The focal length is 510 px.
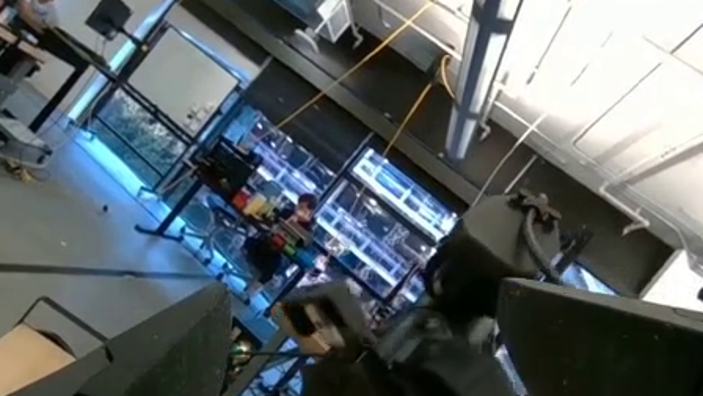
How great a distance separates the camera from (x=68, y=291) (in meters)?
2.239

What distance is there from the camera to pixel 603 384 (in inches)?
2.85

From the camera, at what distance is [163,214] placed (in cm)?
388.4

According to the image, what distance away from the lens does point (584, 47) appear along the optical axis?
9.835 ft

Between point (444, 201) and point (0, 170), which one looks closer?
point (0, 170)

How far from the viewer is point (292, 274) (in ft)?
12.710

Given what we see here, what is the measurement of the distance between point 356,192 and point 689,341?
404.6 centimetres

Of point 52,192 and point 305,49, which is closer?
point 52,192

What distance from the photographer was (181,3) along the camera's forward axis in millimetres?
4269

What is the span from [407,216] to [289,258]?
1002 millimetres

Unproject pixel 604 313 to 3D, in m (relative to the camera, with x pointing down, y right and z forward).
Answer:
(0.017, 0.037, 0.077)

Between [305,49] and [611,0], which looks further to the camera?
[305,49]

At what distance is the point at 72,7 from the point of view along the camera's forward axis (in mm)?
3628

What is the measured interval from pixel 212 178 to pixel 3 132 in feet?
4.539

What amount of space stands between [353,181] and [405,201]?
44.7 cm

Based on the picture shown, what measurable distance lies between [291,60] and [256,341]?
2.510m

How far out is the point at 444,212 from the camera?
413.7 centimetres

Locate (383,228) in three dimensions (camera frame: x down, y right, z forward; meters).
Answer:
(0.246, 0.247, 4.081)

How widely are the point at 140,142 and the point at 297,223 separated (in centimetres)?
142.7

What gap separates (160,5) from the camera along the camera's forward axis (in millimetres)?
4054

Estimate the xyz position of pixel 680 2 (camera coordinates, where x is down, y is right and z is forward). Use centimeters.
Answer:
(-86.3, 144.8, 236.1)
